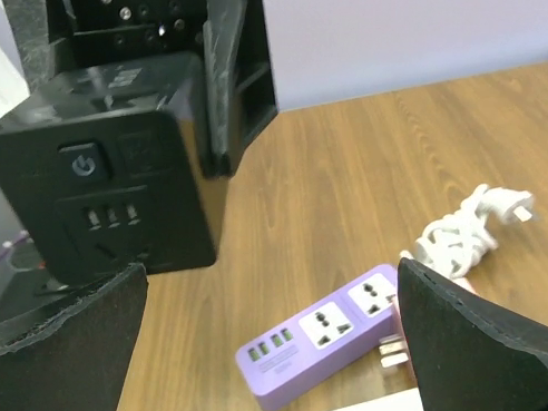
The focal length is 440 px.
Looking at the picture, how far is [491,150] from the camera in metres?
0.53

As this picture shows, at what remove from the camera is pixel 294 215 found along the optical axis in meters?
0.52

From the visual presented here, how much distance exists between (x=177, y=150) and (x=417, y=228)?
0.38m

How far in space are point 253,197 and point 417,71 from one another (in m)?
0.39

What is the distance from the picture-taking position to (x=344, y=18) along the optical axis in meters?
0.69

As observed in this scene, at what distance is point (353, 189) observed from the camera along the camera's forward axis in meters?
0.53

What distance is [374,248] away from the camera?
0.45m

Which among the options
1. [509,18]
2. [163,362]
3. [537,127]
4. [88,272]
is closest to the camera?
[88,272]

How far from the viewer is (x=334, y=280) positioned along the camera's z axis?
0.43m

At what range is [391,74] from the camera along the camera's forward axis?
0.74 meters

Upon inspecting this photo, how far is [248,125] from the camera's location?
20.8cm

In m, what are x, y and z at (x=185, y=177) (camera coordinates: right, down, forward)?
(-0.026, -0.008, 0.133)

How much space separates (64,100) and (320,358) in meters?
0.27

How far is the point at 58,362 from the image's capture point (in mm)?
95

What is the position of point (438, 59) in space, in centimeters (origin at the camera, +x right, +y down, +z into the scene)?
(27.4, -24.3, 72.7)

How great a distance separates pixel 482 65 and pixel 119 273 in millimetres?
762

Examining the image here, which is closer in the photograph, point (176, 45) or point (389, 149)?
point (176, 45)

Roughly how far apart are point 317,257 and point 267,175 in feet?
0.56

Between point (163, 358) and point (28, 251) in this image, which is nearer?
point (163, 358)

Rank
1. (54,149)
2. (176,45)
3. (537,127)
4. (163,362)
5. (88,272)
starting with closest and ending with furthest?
(54,149) → (88,272) → (176,45) → (163,362) → (537,127)

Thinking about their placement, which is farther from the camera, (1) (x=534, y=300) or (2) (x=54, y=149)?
(1) (x=534, y=300)

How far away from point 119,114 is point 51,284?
455mm

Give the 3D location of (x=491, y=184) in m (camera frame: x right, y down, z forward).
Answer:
(0.244, -0.024, 0.486)
